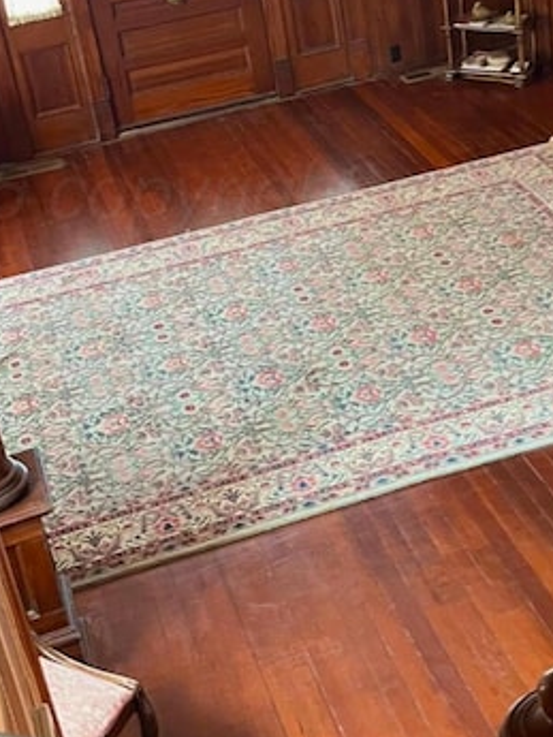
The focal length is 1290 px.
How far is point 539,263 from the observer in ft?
18.7

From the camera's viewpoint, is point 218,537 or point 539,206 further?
point 539,206

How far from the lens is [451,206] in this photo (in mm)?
6304

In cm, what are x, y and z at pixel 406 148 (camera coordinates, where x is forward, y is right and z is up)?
(703, 72, 121)

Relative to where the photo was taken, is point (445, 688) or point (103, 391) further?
point (103, 391)

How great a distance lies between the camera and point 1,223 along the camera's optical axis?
700 cm

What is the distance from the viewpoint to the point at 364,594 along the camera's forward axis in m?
4.17

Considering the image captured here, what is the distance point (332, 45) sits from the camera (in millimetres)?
7861

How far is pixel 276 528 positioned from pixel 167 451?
0.67m

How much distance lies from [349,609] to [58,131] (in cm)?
443

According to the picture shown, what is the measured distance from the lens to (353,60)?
311 inches

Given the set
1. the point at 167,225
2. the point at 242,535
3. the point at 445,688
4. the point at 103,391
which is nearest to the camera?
the point at 445,688

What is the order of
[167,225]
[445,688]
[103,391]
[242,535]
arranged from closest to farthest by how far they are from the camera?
[445,688], [242,535], [103,391], [167,225]

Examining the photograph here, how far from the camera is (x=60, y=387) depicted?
5.45 meters

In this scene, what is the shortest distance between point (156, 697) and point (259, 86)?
15.7 feet

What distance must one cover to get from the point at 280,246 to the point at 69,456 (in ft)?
5.57

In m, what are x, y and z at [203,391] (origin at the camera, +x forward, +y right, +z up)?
(5.28, -0.29, -0.09)

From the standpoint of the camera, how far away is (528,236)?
19.4ft

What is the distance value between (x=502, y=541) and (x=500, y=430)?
0.58 metres

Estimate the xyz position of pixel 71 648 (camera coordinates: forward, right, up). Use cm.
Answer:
(400, -60, -81)

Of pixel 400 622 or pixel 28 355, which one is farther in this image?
pixel 28 355

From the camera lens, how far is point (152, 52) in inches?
303

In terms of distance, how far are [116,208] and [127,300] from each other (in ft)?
3.60
